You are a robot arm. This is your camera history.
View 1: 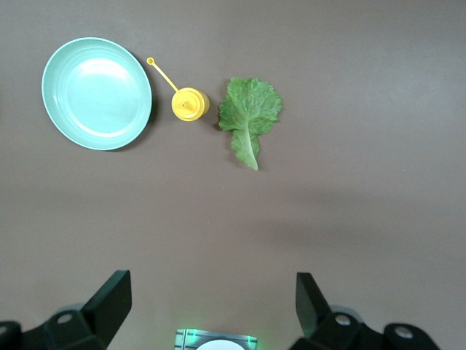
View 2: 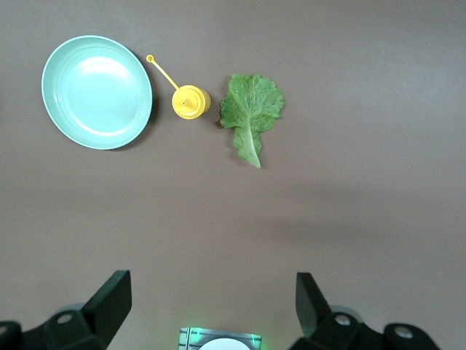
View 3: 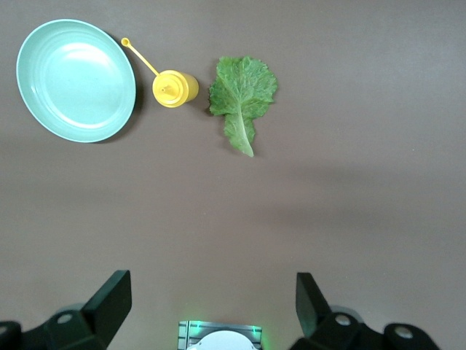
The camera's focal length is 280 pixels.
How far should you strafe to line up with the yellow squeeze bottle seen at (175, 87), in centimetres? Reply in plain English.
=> To line the gripper up with the yellow squeeze bottle seen at (175, 87), it needs to move 6.3 centimetres left.
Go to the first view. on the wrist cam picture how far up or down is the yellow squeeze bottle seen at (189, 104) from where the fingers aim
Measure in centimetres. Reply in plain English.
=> In the eye-in-hand camera, the up/down gap between the gripper's aim and the yellow squeeze bottle seen at (189, 104) is 13.2 centimetres up.
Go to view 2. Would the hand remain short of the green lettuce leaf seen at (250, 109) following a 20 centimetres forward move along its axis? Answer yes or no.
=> yes
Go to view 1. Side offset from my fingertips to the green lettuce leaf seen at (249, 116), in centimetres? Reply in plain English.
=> Seen from the wrist camera, the green lettuce leaf seen at (249, 116) is offset from the fingertips by 4.3 centimetres right.
